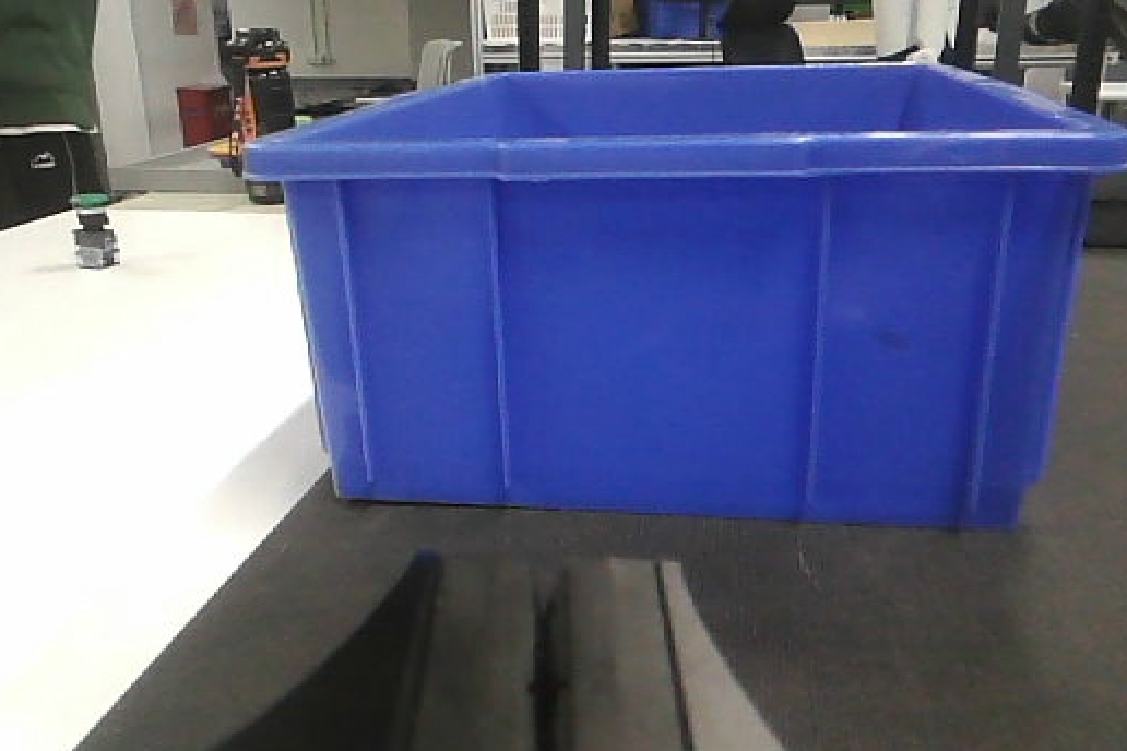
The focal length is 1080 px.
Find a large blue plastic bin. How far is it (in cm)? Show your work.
Pixel: (700, 293)
Opposite edges: (295, 267), (1074, 302)
Apparent size = √((1074 − 295)² + (302 − 267)²) = 780 px
True size ≈ 31.9 cm
Distance from the camera = focal length × true size / apparent size = 1080 × 31.9 / 780 = 44.2 cm
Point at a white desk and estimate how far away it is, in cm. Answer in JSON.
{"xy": [46, 446], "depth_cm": 63.9}
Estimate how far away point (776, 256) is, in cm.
43.1
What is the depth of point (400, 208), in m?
0.45
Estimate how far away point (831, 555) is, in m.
0.46
